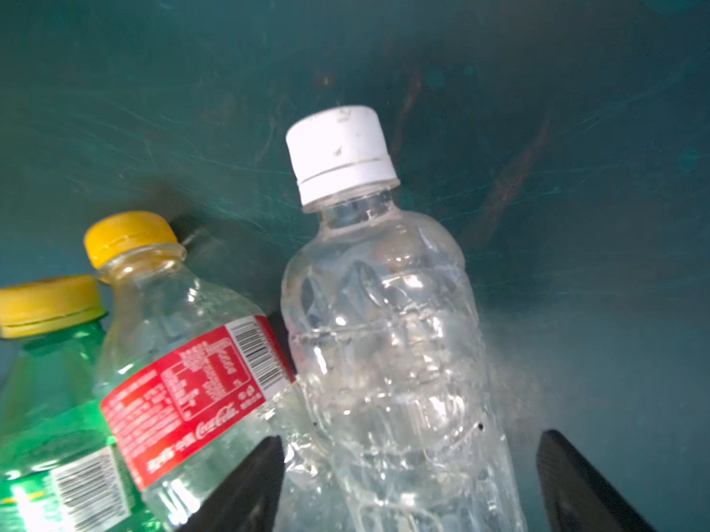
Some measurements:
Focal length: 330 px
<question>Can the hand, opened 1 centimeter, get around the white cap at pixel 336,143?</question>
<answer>No</answer>
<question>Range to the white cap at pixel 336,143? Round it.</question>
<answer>The z-distance from the camera to the white cap at pixel 336,143 is 0.09 meters.</answer>
